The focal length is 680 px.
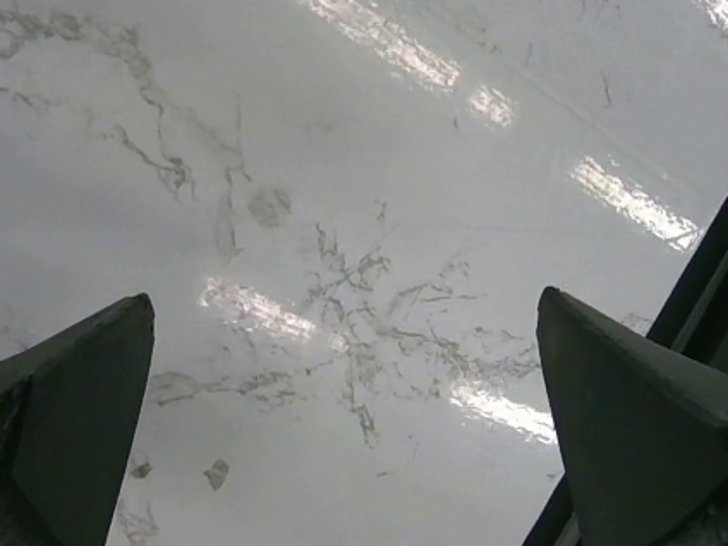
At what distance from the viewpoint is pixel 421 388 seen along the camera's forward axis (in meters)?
0.250

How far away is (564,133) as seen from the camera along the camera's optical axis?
23.9 centimetres

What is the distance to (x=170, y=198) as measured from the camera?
19.7cm

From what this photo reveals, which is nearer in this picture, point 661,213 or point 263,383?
point 263,383

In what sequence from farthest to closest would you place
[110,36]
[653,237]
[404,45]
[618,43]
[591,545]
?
1. [653,237]
2. [618,43]
3. [404,45]
4. [110,36]
5. [591,545]

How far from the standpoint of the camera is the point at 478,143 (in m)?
0.228

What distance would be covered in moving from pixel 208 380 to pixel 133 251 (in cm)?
5.0

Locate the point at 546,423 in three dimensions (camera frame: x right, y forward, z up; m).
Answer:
(0.074, 0.278, -0.060)

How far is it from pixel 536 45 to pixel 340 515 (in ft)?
0.597

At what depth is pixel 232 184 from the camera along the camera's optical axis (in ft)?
0.664

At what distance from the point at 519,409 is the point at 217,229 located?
0.463 feet

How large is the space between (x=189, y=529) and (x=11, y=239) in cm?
11.5

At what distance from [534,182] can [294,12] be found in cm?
10.4

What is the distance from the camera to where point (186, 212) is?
20.0 centimetres

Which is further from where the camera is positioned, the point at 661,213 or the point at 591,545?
the point at 661,213

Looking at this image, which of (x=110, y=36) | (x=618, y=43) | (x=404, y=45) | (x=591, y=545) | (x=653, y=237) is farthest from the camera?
(x=653, y=237)

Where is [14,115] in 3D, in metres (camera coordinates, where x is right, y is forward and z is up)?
(-0.094, 0.176, 0.042)

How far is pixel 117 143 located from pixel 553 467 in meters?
0.214

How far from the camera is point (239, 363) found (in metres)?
0.221

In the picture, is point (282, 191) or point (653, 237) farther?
point (653, 237)

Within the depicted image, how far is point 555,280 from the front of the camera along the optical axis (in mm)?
257

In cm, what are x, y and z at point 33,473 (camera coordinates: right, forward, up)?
(-4.6, 9.5, -2.8)

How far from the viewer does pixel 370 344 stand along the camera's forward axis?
237 mm
